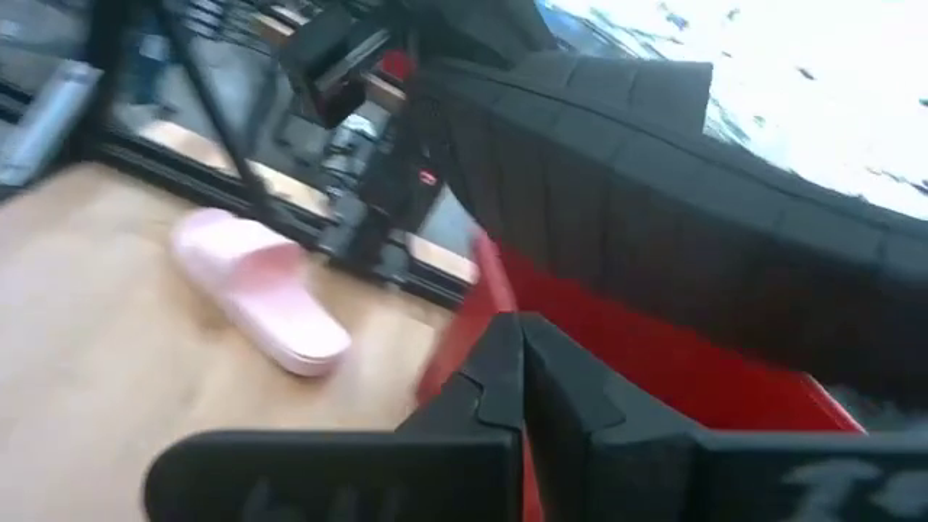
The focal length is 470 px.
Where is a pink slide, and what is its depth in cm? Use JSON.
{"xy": [261, 290], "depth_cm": 49.9}
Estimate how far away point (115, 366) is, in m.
0.379
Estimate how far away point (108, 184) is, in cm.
54.2
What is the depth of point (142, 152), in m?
0.595
